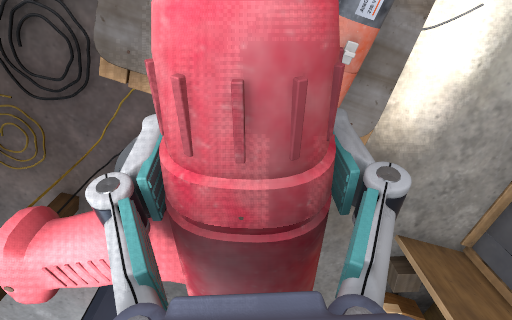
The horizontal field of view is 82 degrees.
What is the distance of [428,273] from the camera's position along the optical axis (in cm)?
96.7

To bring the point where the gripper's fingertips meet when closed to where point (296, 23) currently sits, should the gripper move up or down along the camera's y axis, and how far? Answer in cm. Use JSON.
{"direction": "up", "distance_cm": 2.3}

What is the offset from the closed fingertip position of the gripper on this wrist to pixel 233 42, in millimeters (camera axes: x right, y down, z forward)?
(-2, -19, -69)

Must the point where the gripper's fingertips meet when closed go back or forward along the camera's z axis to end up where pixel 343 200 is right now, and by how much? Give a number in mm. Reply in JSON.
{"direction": "back", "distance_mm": 25}

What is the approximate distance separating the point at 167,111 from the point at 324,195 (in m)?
0.057

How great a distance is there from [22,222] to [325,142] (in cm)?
15.9

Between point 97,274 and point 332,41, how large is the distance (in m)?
0.149

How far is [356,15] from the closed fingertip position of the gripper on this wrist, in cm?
21.9

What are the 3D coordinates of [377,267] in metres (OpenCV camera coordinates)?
(0.033, 0.029, 0.081)

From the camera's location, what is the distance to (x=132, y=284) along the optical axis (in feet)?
0.252

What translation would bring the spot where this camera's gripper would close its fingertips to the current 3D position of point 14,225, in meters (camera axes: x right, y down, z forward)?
(-0.119, 0.041, 0.014)

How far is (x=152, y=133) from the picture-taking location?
12.2 cm

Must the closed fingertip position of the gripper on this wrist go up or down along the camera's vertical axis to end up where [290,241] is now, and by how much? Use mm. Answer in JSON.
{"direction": "down", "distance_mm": 36}

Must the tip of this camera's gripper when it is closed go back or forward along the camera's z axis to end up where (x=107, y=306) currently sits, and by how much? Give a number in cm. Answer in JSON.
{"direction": "forward", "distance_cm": 39.5}

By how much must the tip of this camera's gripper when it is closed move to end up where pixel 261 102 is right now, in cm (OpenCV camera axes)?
(0.5, -0.7, -6.2)

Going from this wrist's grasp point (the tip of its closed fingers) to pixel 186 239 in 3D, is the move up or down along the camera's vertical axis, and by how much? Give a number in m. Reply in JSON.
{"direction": "down", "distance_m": 0.036}

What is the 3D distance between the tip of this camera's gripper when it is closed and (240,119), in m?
0.061

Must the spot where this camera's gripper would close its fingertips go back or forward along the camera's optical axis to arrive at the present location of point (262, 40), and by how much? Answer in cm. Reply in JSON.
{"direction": "back", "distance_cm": 6.9}

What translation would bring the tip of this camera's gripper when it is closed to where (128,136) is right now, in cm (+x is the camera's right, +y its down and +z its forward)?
(-39.4, -6.6, 78.2)

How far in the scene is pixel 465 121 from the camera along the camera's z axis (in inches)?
36.18
